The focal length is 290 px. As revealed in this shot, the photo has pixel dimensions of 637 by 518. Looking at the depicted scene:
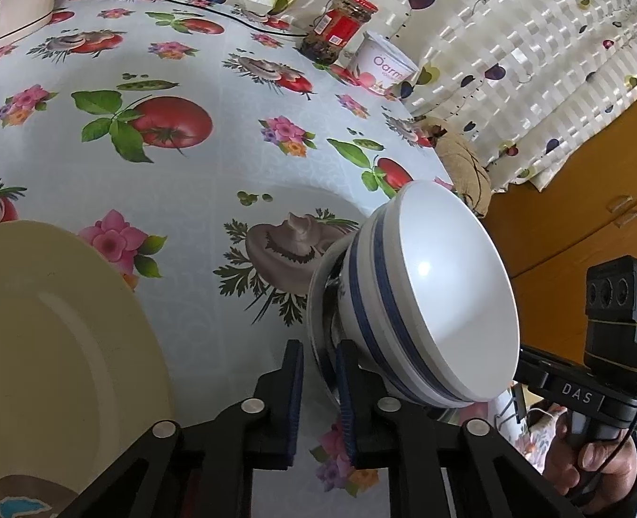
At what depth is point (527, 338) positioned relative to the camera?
78.9 cm

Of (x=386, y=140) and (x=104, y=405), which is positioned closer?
(x=104, y=405)

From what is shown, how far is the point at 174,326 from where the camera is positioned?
0.13m

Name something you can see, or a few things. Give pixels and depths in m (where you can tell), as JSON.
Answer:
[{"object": "red-lidded jar", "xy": [340, 25]}, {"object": "large cream plate", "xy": [36, 360]}, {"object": "yoghurt tub", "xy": [382, 67], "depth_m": 0.394}, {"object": "steel dish", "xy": [316, 299], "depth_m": 0.136}]

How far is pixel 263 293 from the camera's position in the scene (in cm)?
16.3

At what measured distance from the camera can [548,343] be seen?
2.368 feet

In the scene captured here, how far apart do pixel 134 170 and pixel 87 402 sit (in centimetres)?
13.7

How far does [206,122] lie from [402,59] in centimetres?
37.3

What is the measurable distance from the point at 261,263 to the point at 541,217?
1.00m

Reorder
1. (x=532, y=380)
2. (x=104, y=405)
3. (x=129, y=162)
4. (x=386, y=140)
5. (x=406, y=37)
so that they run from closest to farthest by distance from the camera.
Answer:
(x=104, y=405)
(x=532, y=380)
(x=129, y=162)
(x=386, y=140)
(x=406, y=37)

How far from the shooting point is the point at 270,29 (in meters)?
0.38

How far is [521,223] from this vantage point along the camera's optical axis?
0.83m

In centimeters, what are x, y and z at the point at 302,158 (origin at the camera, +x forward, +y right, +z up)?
(23.9, -1.3, 8.6)

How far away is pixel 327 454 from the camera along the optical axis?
0.446 ft

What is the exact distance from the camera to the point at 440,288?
160 mm

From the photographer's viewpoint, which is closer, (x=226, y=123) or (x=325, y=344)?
(x=325, y=344)

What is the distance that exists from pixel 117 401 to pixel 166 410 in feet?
0.07

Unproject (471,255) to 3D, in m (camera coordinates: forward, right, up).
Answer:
(0.160, 0.093, 0.003)
